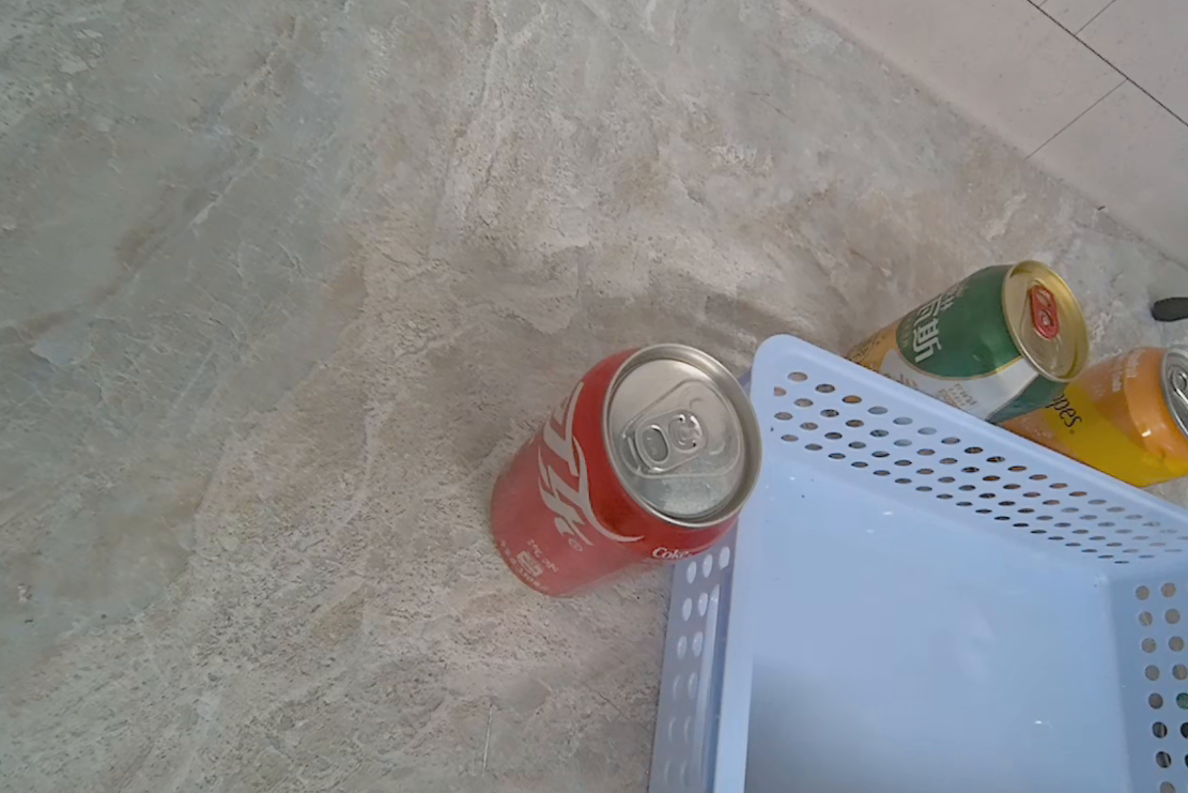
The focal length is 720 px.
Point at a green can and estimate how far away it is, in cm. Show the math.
Pixel: (991, 346)
Opposite edges: (941, 294), (1016, 415)
Size in pixels = sqrt((1016 - 941)^2 + (415 - 294)^2) = 142 px
Actual size ≈ 6.0 cm
Depth = focal length * actual size / size in pixels = 720 * 6.0 / 142 = 30.4 cm
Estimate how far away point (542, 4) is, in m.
0.38
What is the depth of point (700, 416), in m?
0.21
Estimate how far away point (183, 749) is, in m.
0.23
